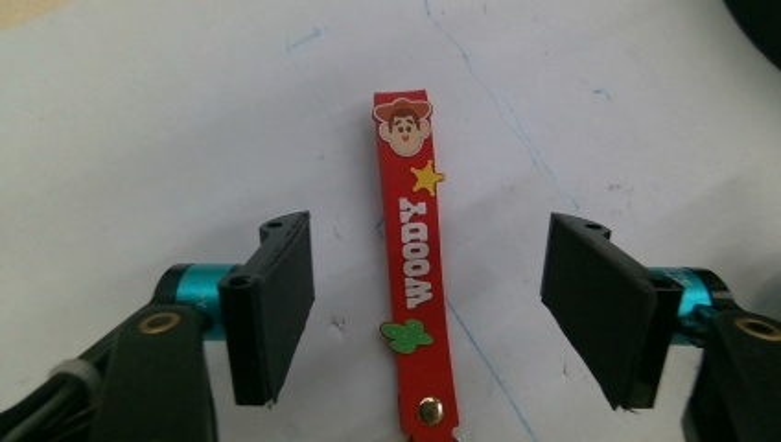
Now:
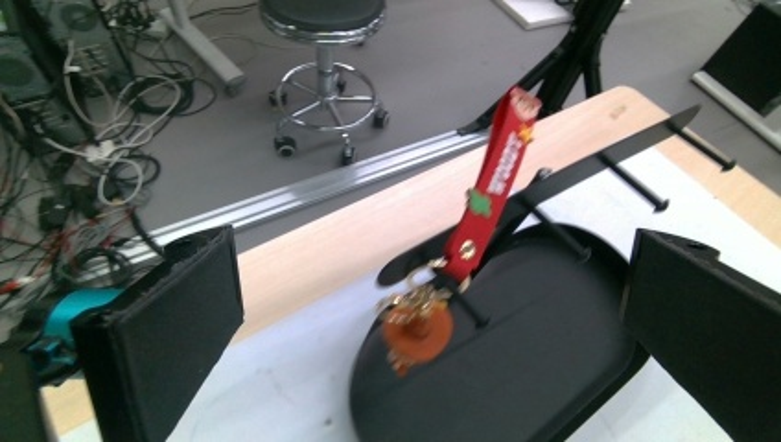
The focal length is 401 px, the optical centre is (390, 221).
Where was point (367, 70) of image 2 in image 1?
out of view
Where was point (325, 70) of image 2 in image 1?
out of view
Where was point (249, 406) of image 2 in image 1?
out of view
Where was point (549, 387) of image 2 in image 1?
out of view
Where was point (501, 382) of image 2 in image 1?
out of view
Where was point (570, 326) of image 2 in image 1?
out of view
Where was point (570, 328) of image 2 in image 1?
out of view
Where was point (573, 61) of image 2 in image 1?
out of view
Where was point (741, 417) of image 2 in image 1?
on the gripper
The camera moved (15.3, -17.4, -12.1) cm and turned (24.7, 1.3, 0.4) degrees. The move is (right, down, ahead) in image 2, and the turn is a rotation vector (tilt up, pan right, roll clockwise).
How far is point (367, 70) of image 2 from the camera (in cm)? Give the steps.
In image 1: out of view, so can't triangulate
Estimated depth ~ 156.6 cm
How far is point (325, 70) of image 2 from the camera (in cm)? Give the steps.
In image 1: out of view, so can't triangulate
Estimated depth ~ 117.1 cm
